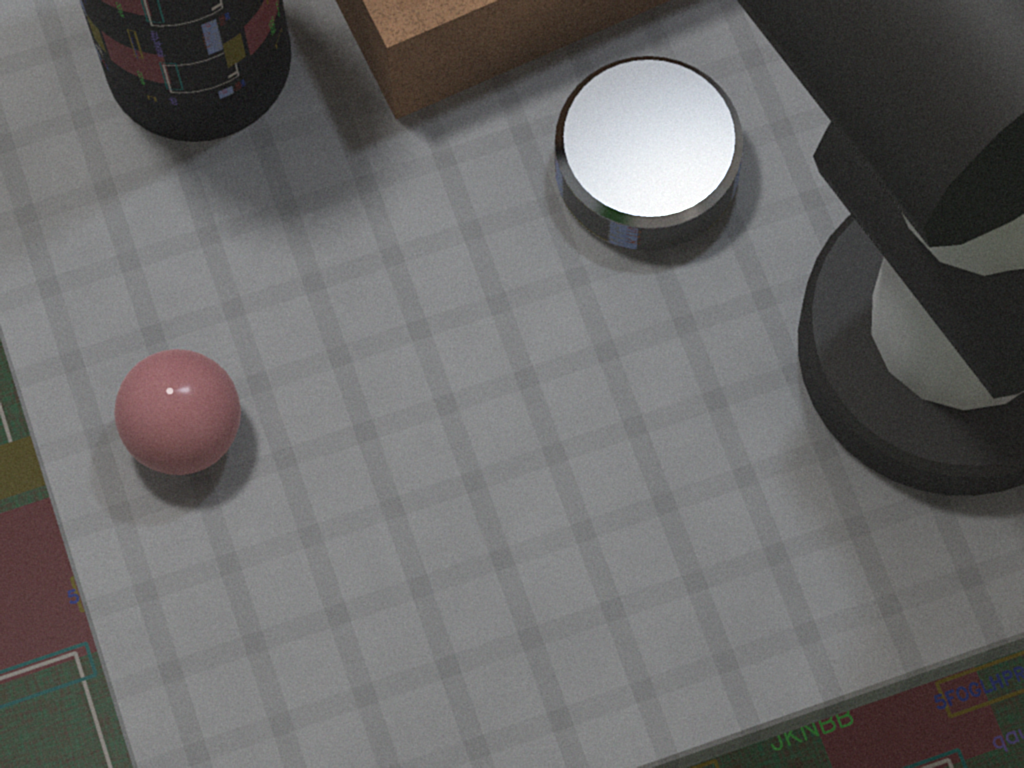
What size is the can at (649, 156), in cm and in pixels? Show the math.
Physical size ≈ 8.9 cm
Edge pixels: (649, 56), (649, 250)
Size in the image = 250 - 56 = 194 px
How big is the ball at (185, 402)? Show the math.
Physical size ≈ 5.4 cm
Edge pixels: (133, 456), (221, 367)
Size in the image = √((221 - 133)² + (456 - 367)²) = 125 px
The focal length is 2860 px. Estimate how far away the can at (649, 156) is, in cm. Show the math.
Depth = focal length · physical size / size in the image = 2860 · 8.9 / 194 = 131.2 cm
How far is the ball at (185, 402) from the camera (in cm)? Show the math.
Depth = focal length · physical size / size in the image = 2860 · 5.4 / 125 = 123.6 cm
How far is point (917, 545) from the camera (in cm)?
126.0
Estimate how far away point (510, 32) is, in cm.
130.4
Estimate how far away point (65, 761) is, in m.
2.092
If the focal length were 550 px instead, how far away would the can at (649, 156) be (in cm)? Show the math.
Depth = focal length · physical size / size in the image = 550 · 8.9 / 194 = 25.2 cm
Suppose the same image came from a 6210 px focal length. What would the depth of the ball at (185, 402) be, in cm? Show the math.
Depth = focal length · physical size / size in the image = 6210 · 5.4 / 125 = 268.3 cm
